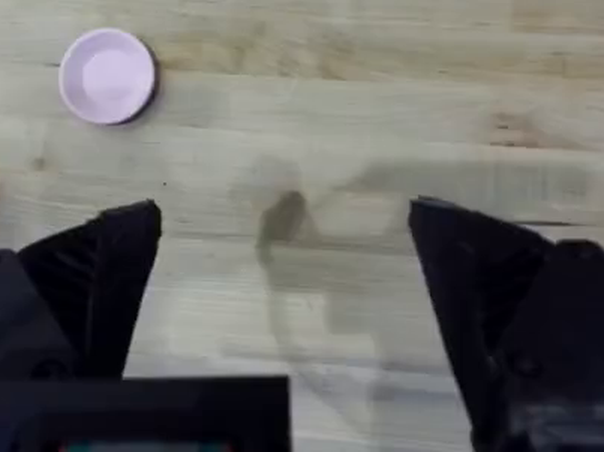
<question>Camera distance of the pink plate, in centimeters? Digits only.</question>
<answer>45</answer>
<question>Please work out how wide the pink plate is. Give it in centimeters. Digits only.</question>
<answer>8</answer>
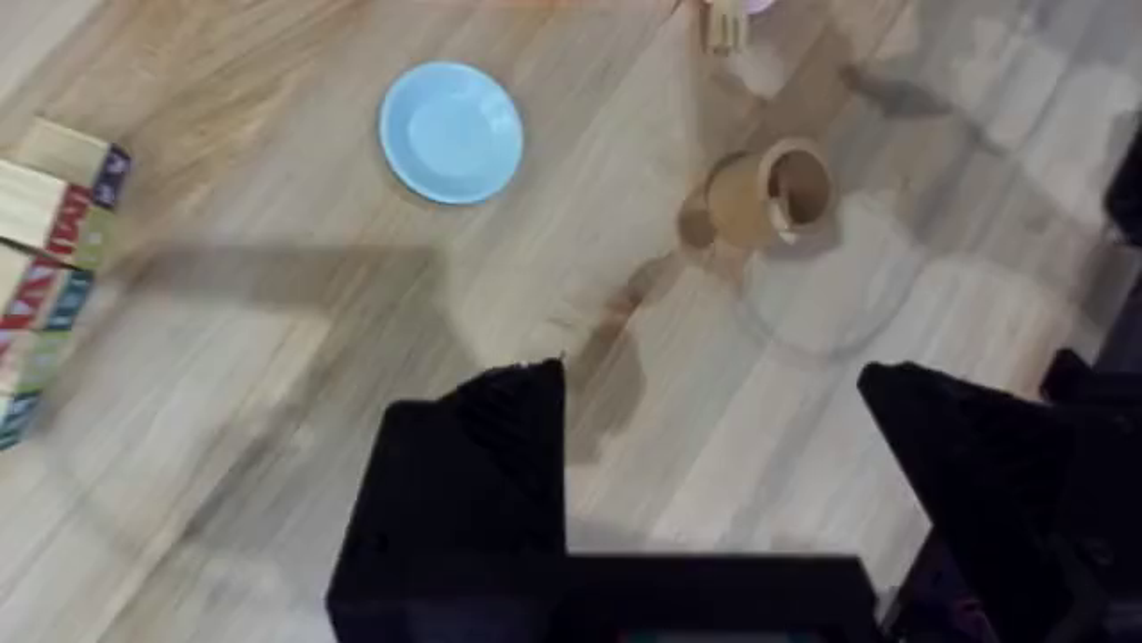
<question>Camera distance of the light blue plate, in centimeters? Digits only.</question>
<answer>37</answer>
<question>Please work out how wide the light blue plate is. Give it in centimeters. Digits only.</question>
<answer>8</answer>
